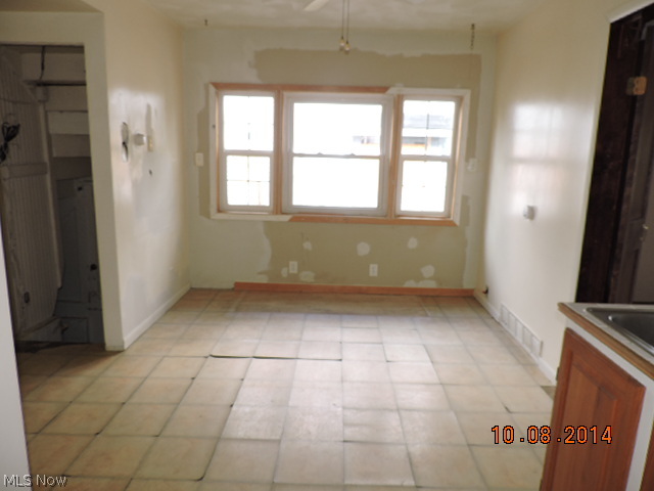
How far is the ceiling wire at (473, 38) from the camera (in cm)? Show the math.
Endpoints: (473, 23), (472, 50)
Real span ≈ 22.9 cm
Span in the image = √((473 − 472)² + (50 − 23)²) = 27 px
Focal length ≈ 450 px
Distance = focal length × real span ÷ span in the image = 450 × 22.9 ÷ 27 = 381.7 cm
